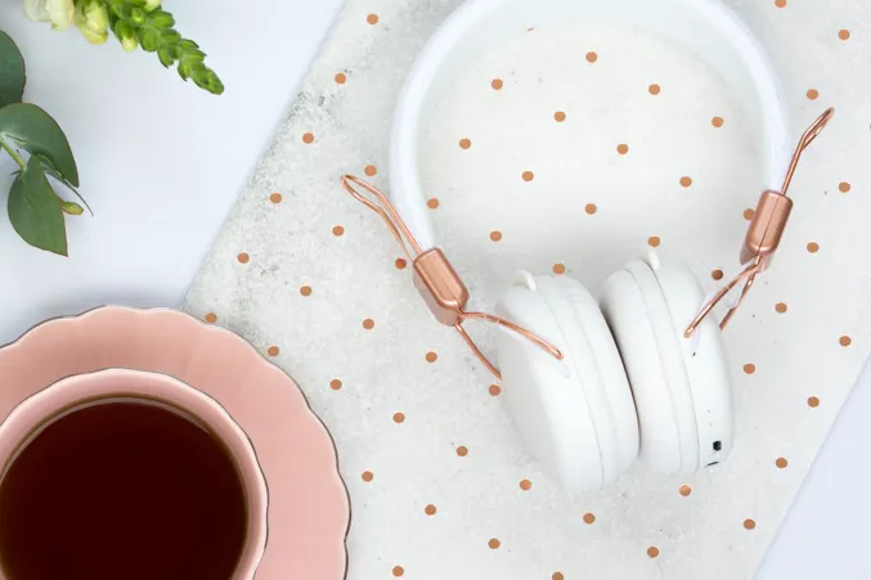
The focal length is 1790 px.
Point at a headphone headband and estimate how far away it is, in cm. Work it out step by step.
Location: (577, 5)
Opposite edges: (404, 81), (750, 34)
Apparent size = sqrt((750 - 404)^2 + (81 - 34)^2) = 349 px
Real size: about 12.2 cm
Distance from the camera = focal length * real size / apparent size = 1790 * 12.2 / 349 = 62.6 cm
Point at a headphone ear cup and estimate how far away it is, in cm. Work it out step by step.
Location: (548, 391)
Opposite edges: (515, 286), (579, 490)
Apparent size = sqrt((579 - 515)^2 + (490 - 286)^2) = 214 px
Real size: about 7.2 cm
Distance from the camera = focal length * real size / apparent size = 1790 * 7.2 / 214 = 60.2 cm
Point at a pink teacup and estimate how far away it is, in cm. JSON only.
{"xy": [12, 446], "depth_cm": 60.3}
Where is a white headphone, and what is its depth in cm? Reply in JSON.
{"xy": [645, 304], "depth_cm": 59.8}
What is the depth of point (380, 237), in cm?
65.4
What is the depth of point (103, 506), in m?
0.622
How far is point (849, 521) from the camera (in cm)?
65.2
